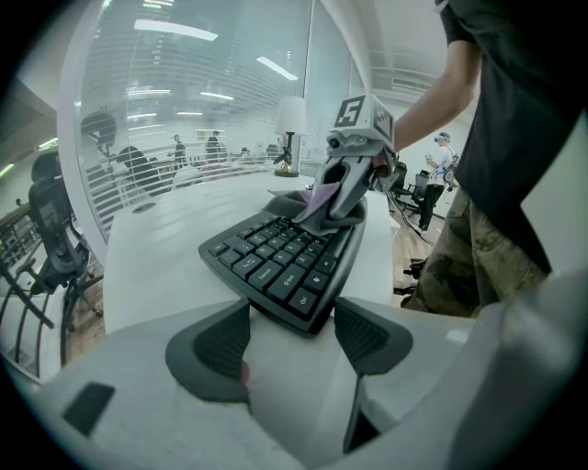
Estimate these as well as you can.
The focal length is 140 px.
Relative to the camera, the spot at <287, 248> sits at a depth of 0.145 metres.
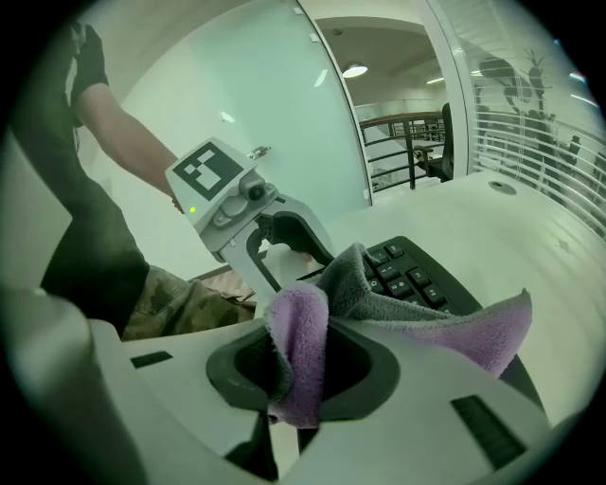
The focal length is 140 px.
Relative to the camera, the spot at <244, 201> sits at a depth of 0.135 metres.
